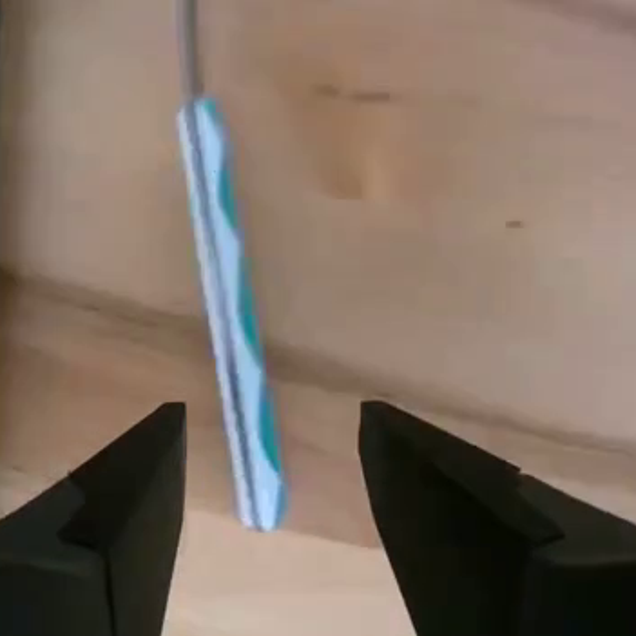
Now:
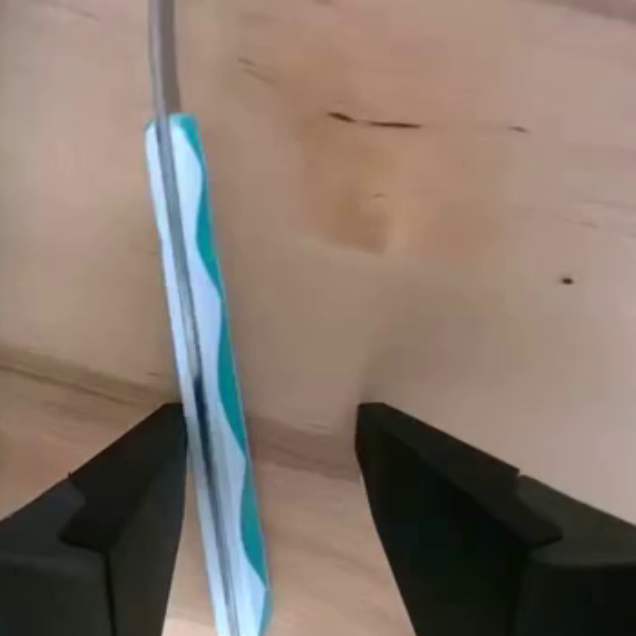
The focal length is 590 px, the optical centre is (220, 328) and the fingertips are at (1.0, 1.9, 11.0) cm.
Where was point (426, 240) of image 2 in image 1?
[402, 192]
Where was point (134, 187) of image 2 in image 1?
[167, 154]
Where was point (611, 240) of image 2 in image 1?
[552, 190]
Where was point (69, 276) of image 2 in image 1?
[115, 226]
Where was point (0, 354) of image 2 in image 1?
[58, 289]
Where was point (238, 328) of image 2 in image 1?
[254, 267]
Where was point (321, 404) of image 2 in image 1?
[324, 330]
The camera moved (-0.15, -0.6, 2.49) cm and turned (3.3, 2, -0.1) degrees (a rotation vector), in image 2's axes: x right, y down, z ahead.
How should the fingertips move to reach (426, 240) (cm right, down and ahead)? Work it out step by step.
In image 1: (402, 192)
Lens distortion: small
With the camera's turn undone = (402, 192) rotated by (-3.3, -2, 0.1) degrees = (378, 229)
Parallax in x = 378 - 426 = -48 px
Pixels from centre = 378 - 220 = 158 px
Depth = (focal length * move right - pixels from centre * move ahead) / parallax = (590 * (-0.15) - 158 * 2.49) / (-48) = (-88.5 - 393.42) / (-48) = -481.92 / (-48) = 10.0 cm
Right of the camera = (x - centre x) * depth / focal length = (426 - 220) * 10.0 / 590 = 3.5 cm
Down from the camera = (y - centre y) * depth / focal length = (240 - 328) * 10.0 / 590 = -1.5 cm
Offset = (right, down, depth) - fingertips = (3.5, -1.5, 10.0) - (1.0, 1.9, 11.0) = (2.5, -3.4, -1.0) cm
Between the fingers? no
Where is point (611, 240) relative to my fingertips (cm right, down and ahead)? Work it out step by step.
In image 1: (552, 190)
Lens distortion: small
With the camera's turn undone = (552, 190) rotated by (-3.3, -2, 0.1) degrees = (522, 228)
Parallax in x = 522 - 611 = -89 px
Pixels from centre = 522 - 220 = 302 px
Depth = (focal length * move right - pixels from centre * move ahead) / parallax = (590 * (-0.15) - 302 * 2.49) / (-89) = (-88.5 - 751.98) / (-89) = -840.48 / (-89) = 9.4 cm
Right of the camera = (x - centre x) * depth / focal length = (611 - 220) * 9.4 / 590 = 6.2 cm
Down from the camera = (y - centre y) * depth / focal length = (240 - 328) * 9.4 / 590 = -1.4 cm
Offset = (right, down, depth) - fingertips = (6.2, -1.4, 9.4) - (1.0, 1.9, 11.0) = (5.2, -3.3, -1.6) cm
Between the fingers? no
